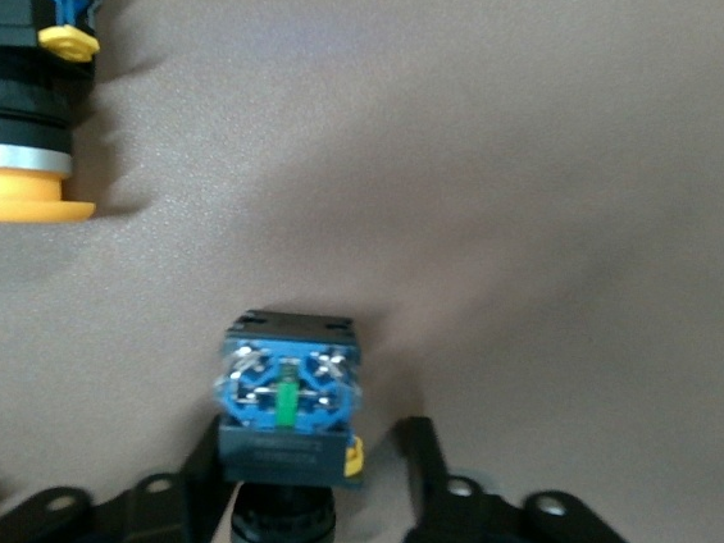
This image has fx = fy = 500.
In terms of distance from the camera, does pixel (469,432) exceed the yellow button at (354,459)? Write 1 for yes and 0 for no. 1
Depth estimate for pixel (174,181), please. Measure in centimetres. 14.4 centimetres
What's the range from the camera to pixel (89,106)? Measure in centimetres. 14.0 centimetres
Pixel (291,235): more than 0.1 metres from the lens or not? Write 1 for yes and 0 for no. 1
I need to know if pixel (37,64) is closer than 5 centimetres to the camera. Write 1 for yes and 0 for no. 0
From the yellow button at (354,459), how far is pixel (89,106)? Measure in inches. 4.9 inches
